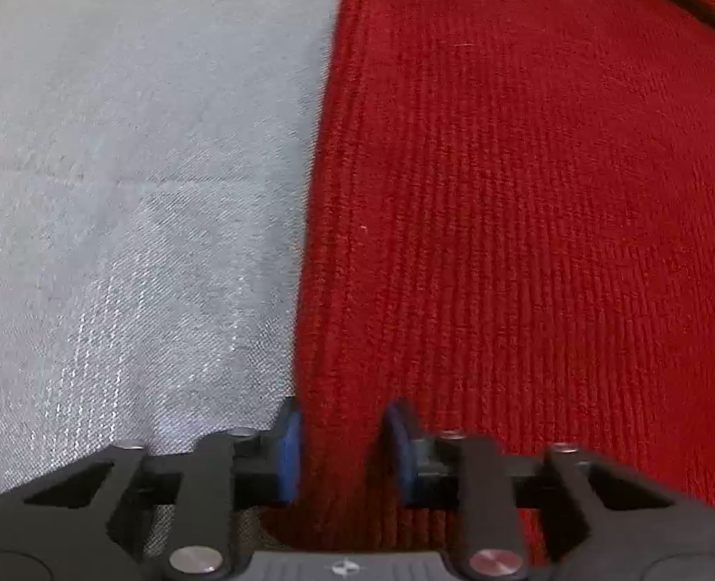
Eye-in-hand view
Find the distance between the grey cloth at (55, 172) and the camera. It's 181 mm away.
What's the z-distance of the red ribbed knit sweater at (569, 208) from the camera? Somewhere near 202 mm.
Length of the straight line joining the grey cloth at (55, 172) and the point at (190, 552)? I get 179 mm.
